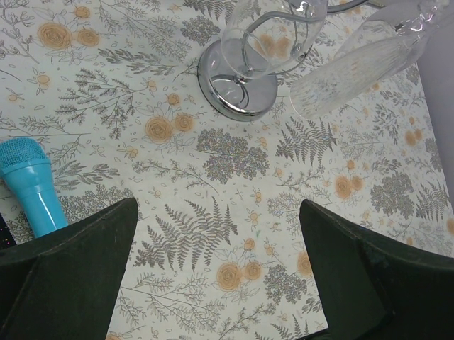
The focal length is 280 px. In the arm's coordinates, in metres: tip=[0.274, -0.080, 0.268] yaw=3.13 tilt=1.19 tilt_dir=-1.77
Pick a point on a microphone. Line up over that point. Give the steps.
Microphone: pixel (25, 171)
Spot straight below the gripper: (137, 231)
Gap right in the image ≈ -0.127 m
Gap up in the image ≈ 0.054 m
Image right, in the arm's axes = (cos(yaw), sin(yaw)) = (cos(3.13), sin(3.13)) = (-1.000, 0.012)
Image up, in the arm's axes = (-sin(yaw), cos(yaw)) = (-0.012, -1.000)
Move = gap right × image right + gap up × image up = -0.127 × (-1.000, 0.012) + 0.054 × (-0.012, -1.000) = (0.126, -0.056) m
Goal = tip + move = (0.274, -0.080) + (0.126, -0.056) = (0.400, -0.136) m
Length of the move = √(0.126² + (-0.056)²) = 0.138 m
Lined up before moving (within 0.02 m)? 0.138 ≥ 0.02, so no
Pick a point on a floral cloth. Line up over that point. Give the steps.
Floral cloth: pixel (100, 85)
Spot straight below the gripper: (137, 231)
Gap right in the image ≈ -0.068 m
Gap up in the image ≈ 0.194 m
Image right, in the arm's axes = (cos(yaw), sin(yaw)) = (cos(3.13), sin(3.13)) = (-1.000, 0.012)
Image up, in the arm's axes = (-sin(yaw), cos(yaw)) = (-0.012, -1.000)
Move = gap right × image right + gap up × image up = -0.068 × (-1.000, 0.012) + 0.194 × (-0.012, -1.000) = (0.066, -0.195) m
Goal = tip + move = (0.274, -0.080) + (0.066, -0.195) = (0.340, -0.275) m
Length of the move = √(0.066² + (-0.195)²) = 0.206 m
Lined up before moving (within 0.02 m)? 0.206 ≥ 0.02, so no
